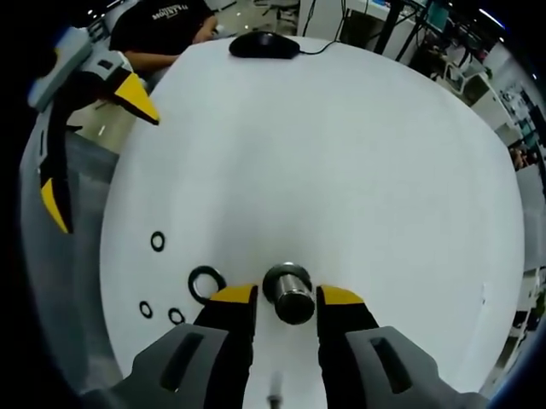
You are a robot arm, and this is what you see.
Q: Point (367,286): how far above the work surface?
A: 0.0 centimetres
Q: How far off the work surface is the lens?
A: 14.7 centimetres
